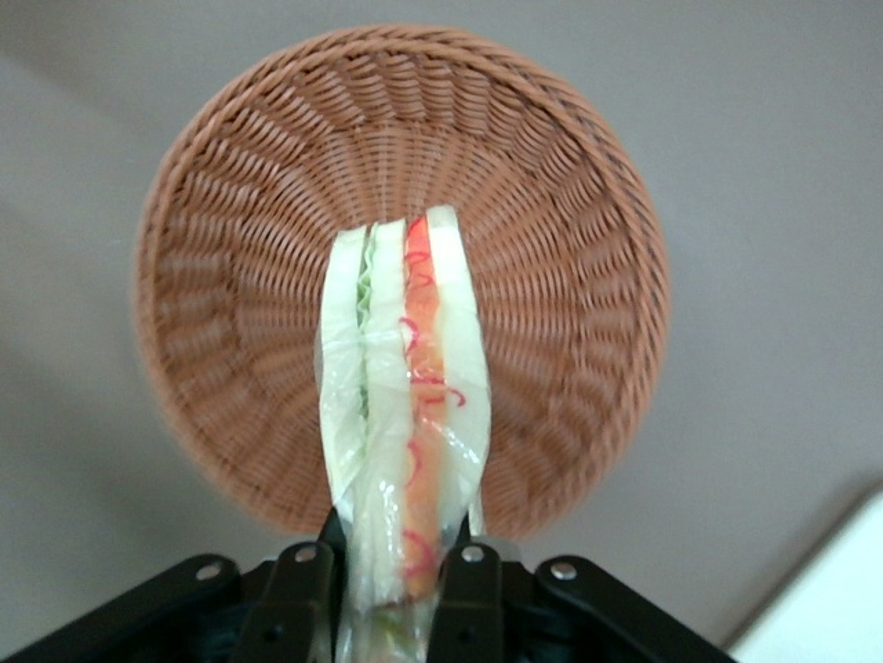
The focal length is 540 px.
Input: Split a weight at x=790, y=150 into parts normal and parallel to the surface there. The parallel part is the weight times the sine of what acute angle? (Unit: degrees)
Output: 0°
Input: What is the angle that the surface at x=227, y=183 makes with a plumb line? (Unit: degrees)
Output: 30°
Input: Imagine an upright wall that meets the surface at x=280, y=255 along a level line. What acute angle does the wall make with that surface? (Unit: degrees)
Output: 85°
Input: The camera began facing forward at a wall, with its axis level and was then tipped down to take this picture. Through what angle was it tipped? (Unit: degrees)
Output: 81°
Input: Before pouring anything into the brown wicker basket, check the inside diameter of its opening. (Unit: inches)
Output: 11 inches
